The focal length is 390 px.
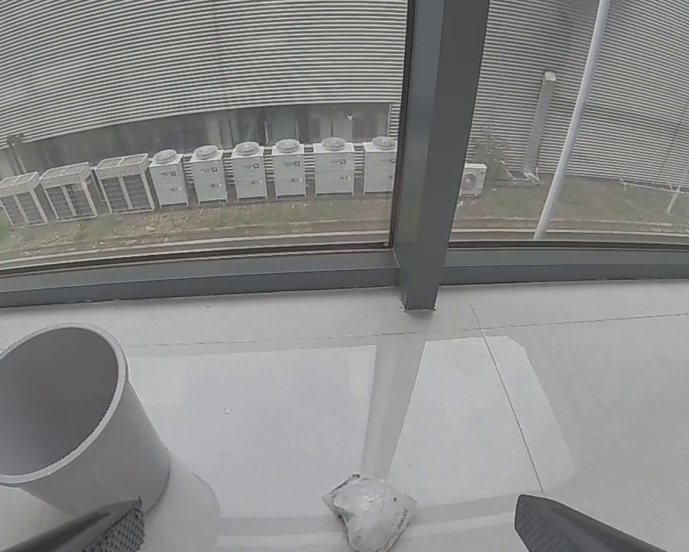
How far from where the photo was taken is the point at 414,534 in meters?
0.478

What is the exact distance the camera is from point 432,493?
0.526 metres

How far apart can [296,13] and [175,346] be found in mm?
657

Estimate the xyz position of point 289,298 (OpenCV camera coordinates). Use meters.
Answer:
(-0.120, 0.048, 0.854)

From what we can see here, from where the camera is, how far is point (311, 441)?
0.594m

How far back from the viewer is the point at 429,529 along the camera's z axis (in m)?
0.483

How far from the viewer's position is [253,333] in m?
0.774

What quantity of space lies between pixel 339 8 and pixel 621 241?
0.918 m

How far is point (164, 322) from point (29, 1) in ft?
2.254

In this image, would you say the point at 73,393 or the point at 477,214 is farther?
the point at 477,214

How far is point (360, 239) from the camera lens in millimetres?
912

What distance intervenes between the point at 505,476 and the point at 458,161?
1.654ft

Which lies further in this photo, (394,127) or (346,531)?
(394,127)

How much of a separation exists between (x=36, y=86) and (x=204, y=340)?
2.028ft

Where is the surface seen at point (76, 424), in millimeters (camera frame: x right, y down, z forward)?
(-413, 221, 499)

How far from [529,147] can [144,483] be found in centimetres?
94.0

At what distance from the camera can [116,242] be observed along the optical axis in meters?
0.864

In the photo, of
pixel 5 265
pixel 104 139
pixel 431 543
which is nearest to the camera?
pixel 431 543

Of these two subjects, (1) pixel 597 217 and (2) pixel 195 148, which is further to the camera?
(1) pixel 597 217

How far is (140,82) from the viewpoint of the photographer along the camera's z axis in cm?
64.3

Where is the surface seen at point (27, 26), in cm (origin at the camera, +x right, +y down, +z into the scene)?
(-56.8, -47.3, 52.7)

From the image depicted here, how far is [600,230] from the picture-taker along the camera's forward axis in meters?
0.945

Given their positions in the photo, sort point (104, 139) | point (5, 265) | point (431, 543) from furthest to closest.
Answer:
point (5, 265)
point (104, 139)
point (431, 543)
